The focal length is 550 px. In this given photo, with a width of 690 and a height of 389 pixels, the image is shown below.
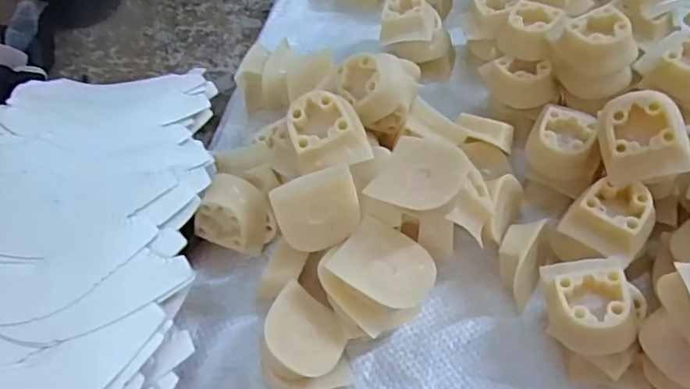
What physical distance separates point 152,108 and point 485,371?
0.250 metres

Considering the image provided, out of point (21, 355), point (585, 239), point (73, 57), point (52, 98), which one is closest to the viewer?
point (21, 355)

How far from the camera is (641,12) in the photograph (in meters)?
0.364

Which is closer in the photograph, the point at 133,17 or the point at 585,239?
the point at 585,239

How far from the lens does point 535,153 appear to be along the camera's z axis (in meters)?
0.323

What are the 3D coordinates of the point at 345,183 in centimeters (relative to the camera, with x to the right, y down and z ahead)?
(0.0, -0.5, 26.3)

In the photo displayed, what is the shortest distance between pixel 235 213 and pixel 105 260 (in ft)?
0.219

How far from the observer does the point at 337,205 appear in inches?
10.56

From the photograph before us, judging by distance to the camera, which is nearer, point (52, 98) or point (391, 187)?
point (391, 187)

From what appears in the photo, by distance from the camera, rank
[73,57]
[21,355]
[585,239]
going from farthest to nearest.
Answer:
[73,57]
[585,239]
[21,355]

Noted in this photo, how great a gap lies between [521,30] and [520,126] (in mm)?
61

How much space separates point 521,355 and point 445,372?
4.2 centimetres

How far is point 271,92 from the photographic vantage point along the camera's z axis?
1.202ft

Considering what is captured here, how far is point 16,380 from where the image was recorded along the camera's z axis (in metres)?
0.247

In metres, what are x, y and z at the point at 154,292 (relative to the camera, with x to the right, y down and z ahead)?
(-0.092, 0.048, 0.269)

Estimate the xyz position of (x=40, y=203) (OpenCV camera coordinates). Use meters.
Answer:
(-0.159, 0.005, 0.289)

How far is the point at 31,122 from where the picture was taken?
0.329m

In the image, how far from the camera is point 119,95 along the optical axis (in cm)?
35.8

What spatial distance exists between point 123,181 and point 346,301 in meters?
0.139

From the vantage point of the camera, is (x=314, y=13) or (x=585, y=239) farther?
(x=314, y=13)

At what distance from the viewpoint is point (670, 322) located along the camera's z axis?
0.243 meters

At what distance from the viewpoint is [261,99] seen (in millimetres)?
369

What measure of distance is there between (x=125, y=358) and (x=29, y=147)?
14.3cm
